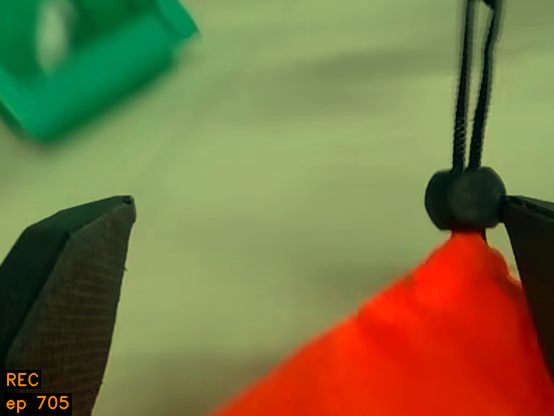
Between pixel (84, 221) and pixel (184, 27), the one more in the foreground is pixel (84, 221).
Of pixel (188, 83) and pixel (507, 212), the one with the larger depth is pixel (188, 83).
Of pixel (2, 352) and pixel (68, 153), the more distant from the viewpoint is pixel (68, 153).
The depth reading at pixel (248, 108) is 0.303 m.
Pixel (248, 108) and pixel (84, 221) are 0.231 m apart.
